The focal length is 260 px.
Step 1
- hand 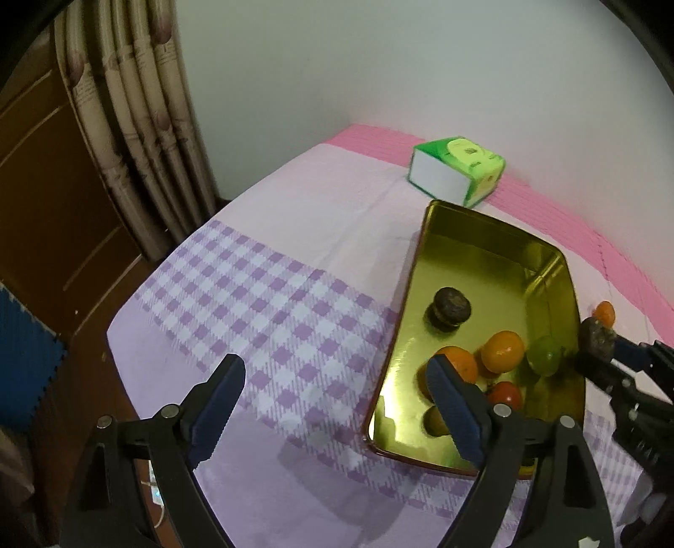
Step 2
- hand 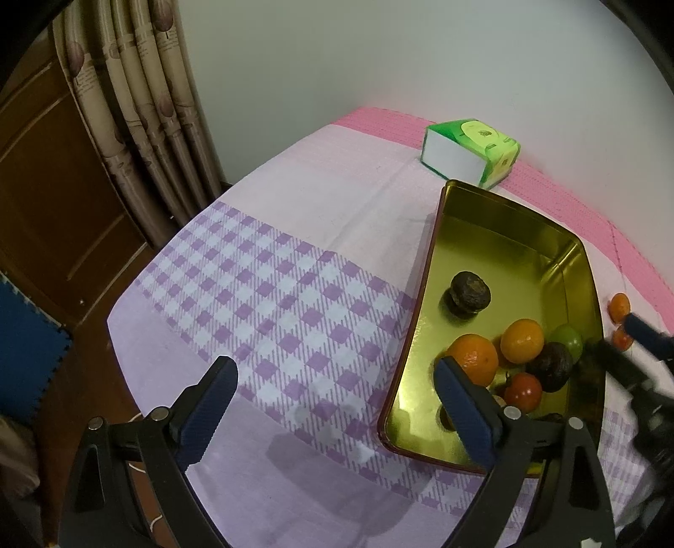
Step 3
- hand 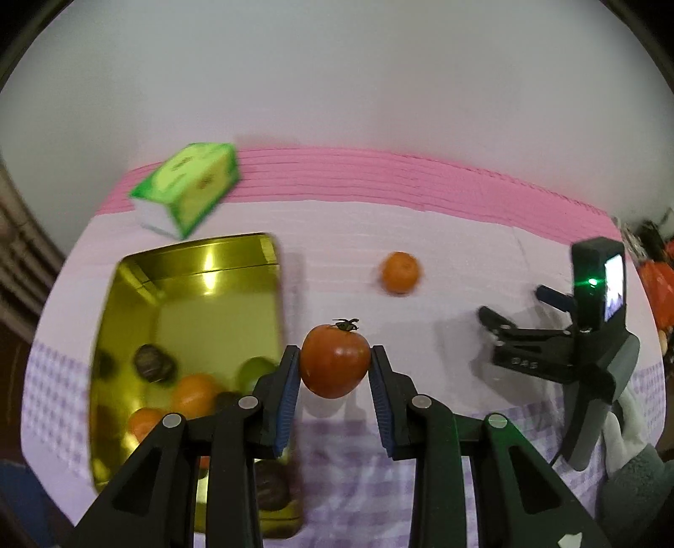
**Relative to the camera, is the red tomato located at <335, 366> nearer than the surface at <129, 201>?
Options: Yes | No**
Yes

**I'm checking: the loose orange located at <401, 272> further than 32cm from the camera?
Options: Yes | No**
No

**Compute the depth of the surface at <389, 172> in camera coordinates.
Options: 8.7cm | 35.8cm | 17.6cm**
35.8cm

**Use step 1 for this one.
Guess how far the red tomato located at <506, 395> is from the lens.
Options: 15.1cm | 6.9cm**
15.1cm

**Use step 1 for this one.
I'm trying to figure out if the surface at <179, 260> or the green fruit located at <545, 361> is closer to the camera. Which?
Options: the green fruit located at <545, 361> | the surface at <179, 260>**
the green fruit located at <545, 361>

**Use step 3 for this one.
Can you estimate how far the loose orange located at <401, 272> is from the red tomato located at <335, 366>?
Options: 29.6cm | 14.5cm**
14.5cm

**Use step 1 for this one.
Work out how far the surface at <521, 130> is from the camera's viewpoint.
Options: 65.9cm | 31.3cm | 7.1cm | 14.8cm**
31.3cm

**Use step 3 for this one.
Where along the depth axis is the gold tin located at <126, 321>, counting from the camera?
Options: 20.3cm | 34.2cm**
20.3cm

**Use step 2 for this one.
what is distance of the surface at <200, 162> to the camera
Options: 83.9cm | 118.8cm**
83.9cm

